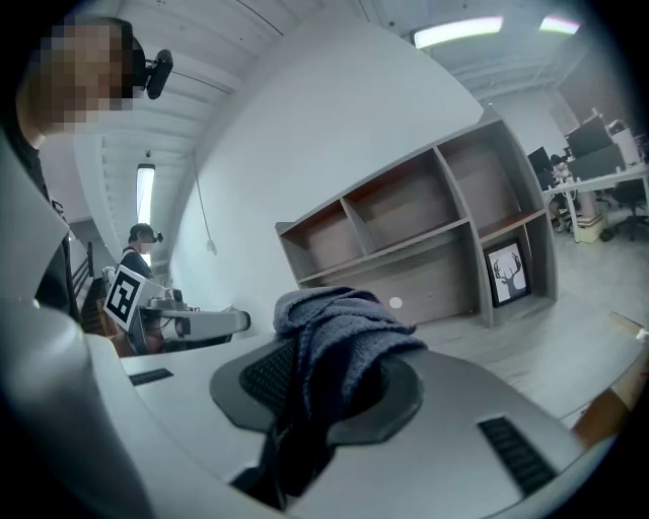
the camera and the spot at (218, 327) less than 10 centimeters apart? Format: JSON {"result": false}
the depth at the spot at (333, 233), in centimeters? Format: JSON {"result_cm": 65.8}
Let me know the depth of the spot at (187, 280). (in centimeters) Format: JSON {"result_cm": 214.0}
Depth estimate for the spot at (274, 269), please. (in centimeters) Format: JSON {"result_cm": 90.2}
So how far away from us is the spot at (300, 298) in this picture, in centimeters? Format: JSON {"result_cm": 9.9}
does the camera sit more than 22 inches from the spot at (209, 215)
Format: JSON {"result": true}
